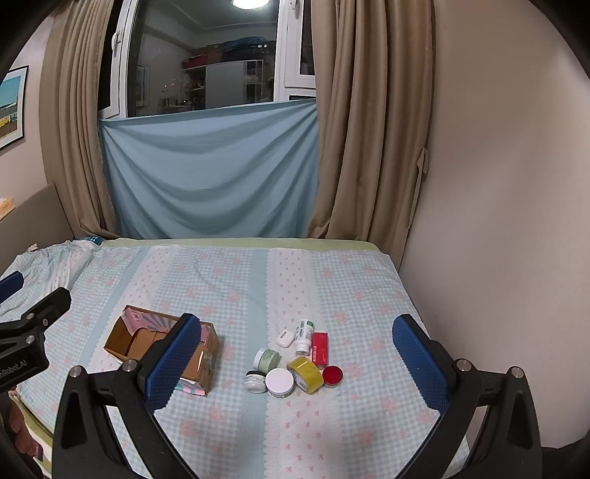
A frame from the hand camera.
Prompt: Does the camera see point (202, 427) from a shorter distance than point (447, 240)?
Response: yes

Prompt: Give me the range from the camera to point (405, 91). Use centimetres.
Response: Roughly 67 centimeters.

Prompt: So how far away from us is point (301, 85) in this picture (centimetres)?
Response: Its depth is about 83 centimeters.

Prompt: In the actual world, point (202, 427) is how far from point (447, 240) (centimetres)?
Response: Looks like 98 centimeters.

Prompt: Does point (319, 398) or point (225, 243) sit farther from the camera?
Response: Point (225, 243) is further.

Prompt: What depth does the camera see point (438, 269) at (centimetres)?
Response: That's 77 centimeters.

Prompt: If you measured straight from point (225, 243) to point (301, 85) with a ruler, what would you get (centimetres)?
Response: Roughly 82 centimeters.

